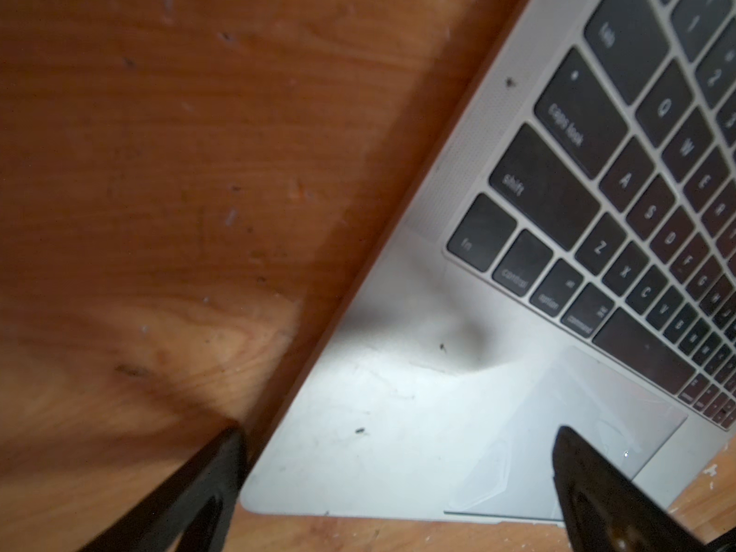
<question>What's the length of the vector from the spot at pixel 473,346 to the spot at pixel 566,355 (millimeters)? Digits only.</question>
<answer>46</answer>
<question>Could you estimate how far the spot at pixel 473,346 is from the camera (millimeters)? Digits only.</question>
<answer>98</answer>
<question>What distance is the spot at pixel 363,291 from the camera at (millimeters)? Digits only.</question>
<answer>80</answer>
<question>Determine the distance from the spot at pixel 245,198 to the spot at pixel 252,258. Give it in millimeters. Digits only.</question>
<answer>13</answer>
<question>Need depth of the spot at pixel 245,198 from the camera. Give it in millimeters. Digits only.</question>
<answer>71</answer>
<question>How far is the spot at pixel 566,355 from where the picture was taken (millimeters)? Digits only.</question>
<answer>114</answer>
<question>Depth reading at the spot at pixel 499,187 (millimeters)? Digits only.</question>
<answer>77</answer>
